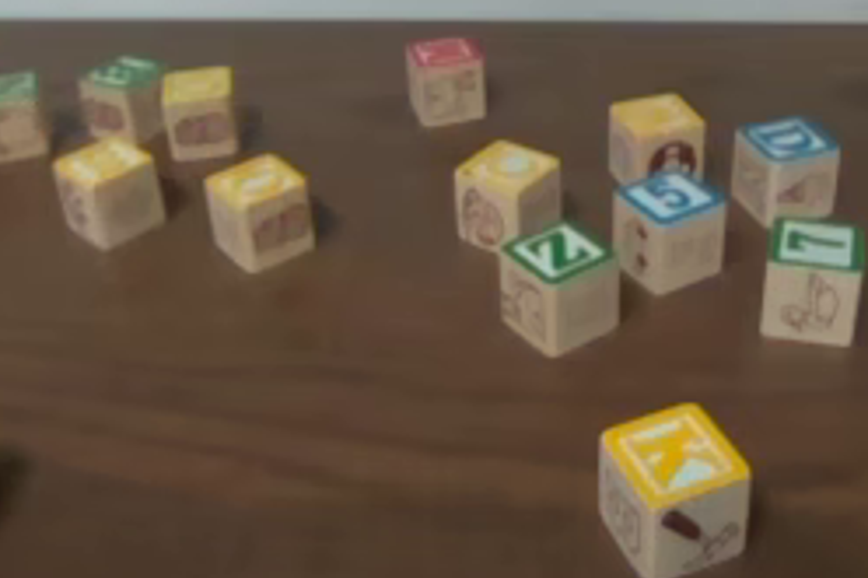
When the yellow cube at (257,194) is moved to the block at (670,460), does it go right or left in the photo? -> right
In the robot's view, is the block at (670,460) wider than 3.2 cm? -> Yes
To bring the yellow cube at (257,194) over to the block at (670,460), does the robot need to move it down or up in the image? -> down
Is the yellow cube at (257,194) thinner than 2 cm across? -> No
